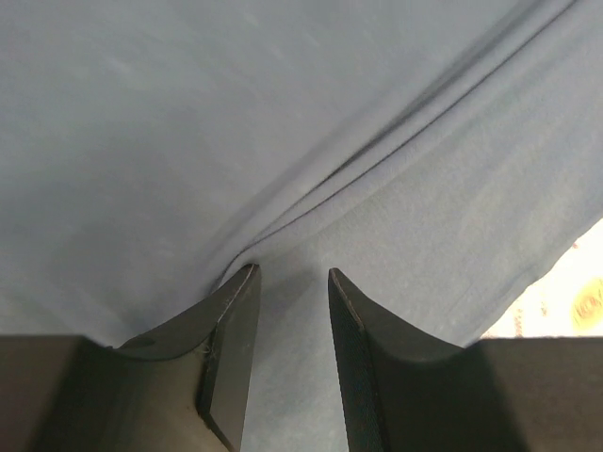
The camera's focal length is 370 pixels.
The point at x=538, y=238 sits 196 mm from the camera.
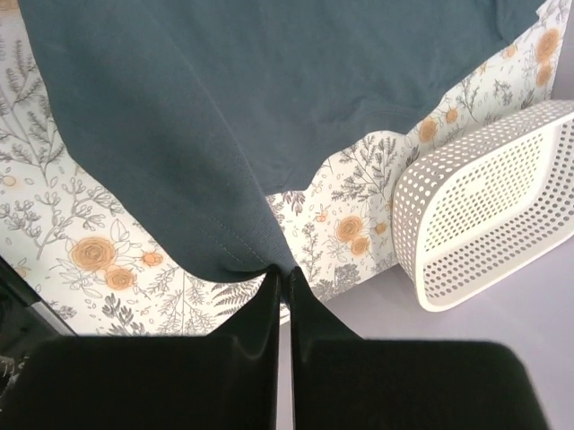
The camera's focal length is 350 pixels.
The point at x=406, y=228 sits 447 mm from the camera.
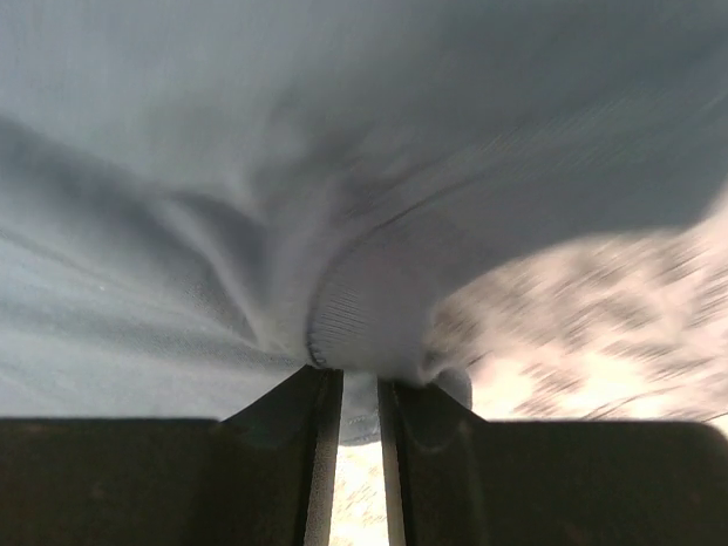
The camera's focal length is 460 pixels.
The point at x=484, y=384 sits 164 mm from the camera.
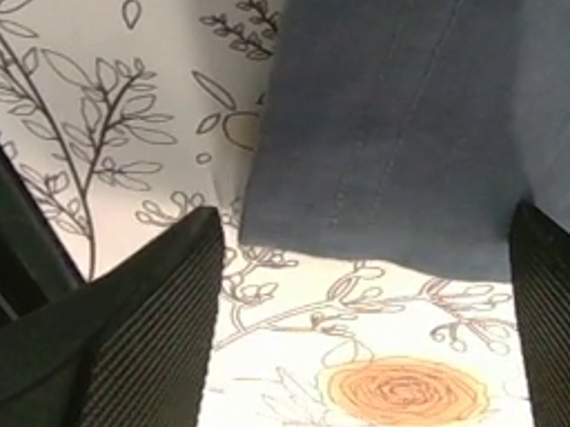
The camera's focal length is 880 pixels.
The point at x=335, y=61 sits 123 mm from the camera.
